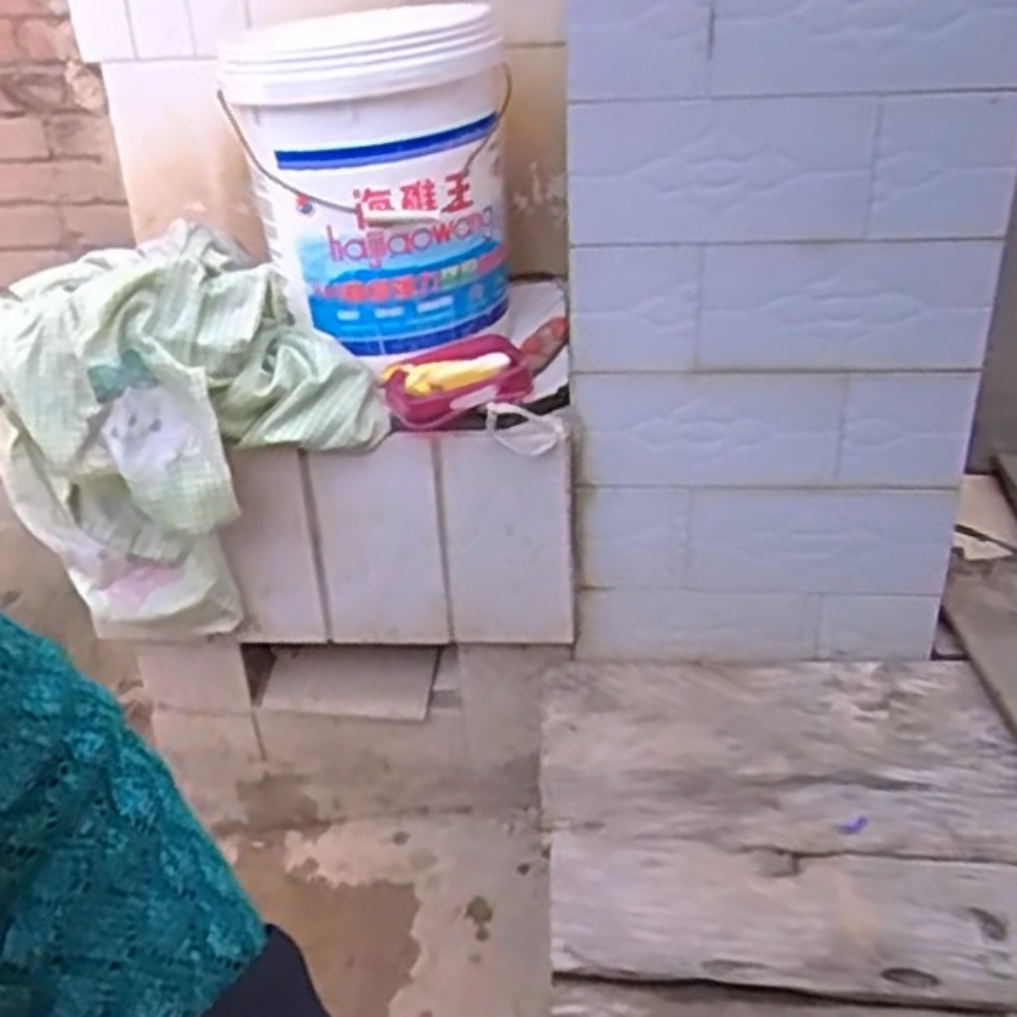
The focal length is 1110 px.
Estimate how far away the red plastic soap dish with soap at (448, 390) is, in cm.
116.5
